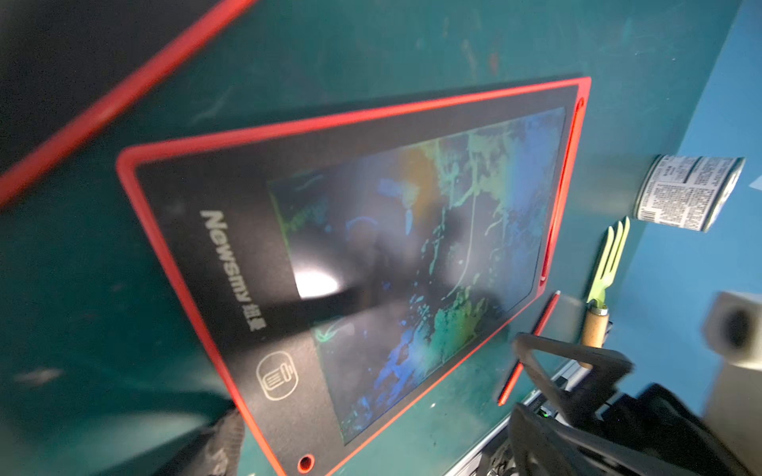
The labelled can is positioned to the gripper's right.
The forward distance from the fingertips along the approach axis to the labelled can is 0.21 metres.
